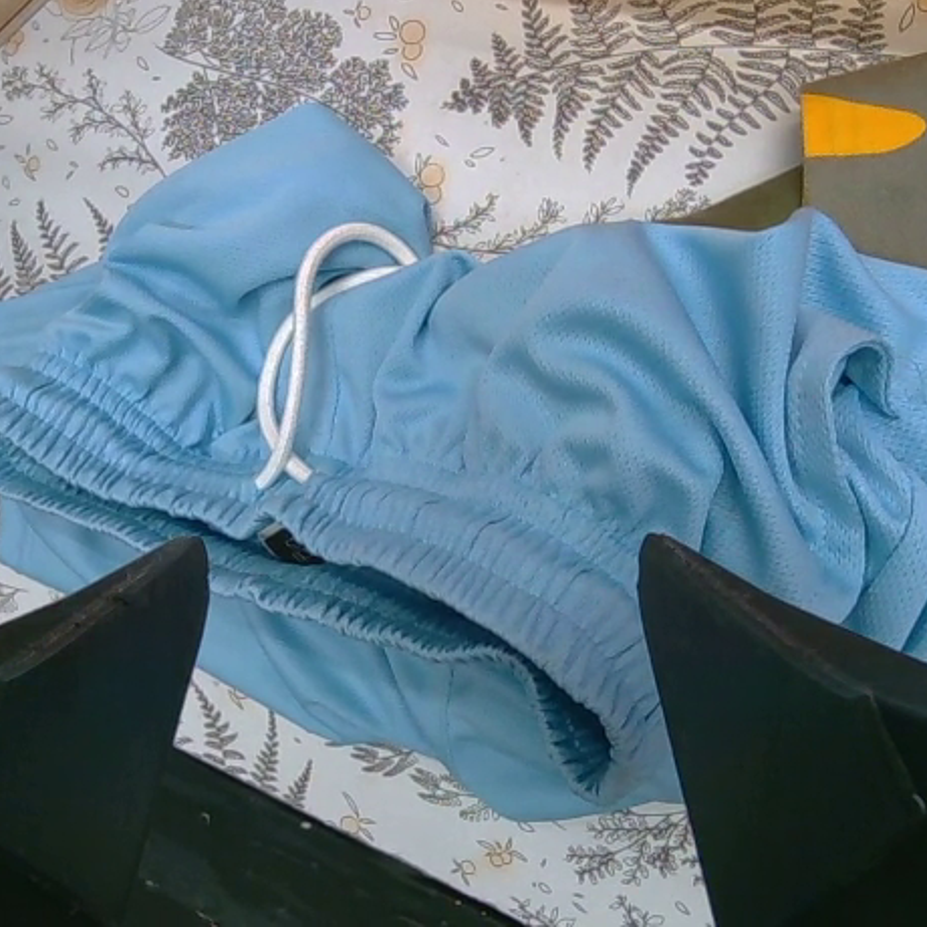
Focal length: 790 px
If you cut the photo in half but wanted to keep the white drawstring, which half would you throw away, left or right?

right

Trimming one side off the image so that the white drawstring is cut out, which side goes, the right or left?

left

